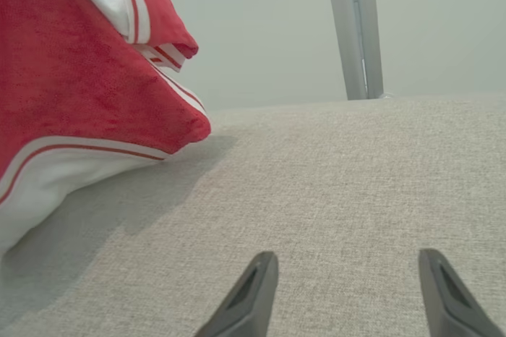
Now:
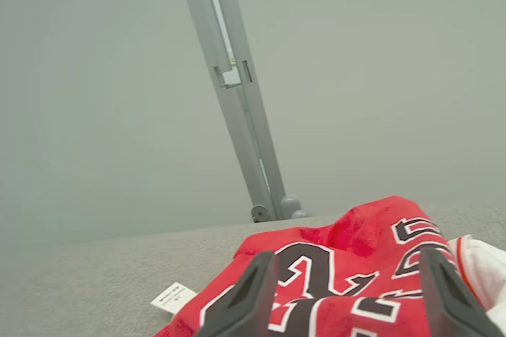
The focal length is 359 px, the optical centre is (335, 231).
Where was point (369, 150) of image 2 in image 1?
[491, 38]
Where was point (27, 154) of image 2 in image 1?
hidden
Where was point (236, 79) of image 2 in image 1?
out of view
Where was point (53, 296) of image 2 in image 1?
hidden
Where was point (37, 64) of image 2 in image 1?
out of view
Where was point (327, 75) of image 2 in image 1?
out of view
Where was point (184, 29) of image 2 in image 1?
out of view
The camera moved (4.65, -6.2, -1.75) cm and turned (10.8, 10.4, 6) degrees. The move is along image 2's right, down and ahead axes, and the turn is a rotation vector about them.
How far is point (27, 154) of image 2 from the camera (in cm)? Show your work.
Match in image 1: hidden, so can't triangulate
Depth ≈ 68.4 cm
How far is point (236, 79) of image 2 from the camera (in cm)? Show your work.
Match in image 1: out of view, so can't triangulate
Depth ≈ 60.8 cm
